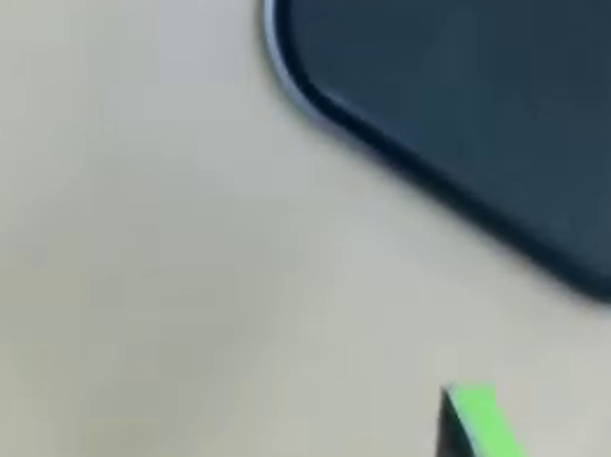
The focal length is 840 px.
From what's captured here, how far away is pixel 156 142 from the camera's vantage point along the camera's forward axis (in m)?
0.37

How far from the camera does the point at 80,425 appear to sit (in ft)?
1.26

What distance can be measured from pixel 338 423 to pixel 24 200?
183 millimetres

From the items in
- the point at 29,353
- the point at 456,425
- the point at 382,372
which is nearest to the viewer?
the point at 456,425

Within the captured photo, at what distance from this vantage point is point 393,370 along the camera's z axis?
40.8cm

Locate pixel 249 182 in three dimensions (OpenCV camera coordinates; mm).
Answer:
(-25, -21, 380)

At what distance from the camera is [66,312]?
0.37m

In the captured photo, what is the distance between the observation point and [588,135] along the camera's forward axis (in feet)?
1.33

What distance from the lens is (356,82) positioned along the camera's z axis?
14.95 inches

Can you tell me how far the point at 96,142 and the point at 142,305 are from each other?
77mm

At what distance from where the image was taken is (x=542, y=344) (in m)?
0.42

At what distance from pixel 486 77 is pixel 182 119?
0.14 m

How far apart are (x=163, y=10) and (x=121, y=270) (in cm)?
11.8

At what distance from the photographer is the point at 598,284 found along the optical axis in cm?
41.7

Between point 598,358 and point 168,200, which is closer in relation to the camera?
point 168,200

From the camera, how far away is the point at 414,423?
1.362ft

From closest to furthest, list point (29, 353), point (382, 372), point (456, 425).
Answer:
point (456, 425)
point (29, 353)
point (382, 372)

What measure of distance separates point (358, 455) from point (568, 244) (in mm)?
146

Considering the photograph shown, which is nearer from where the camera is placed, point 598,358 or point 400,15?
point 400,15

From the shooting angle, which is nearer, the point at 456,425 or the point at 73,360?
the point at 456,425

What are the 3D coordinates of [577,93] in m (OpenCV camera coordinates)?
(0.136, -0.063, 0.402)

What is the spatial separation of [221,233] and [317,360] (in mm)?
77

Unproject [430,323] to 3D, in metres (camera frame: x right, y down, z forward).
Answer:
(0.061, 0.046, 0.408)
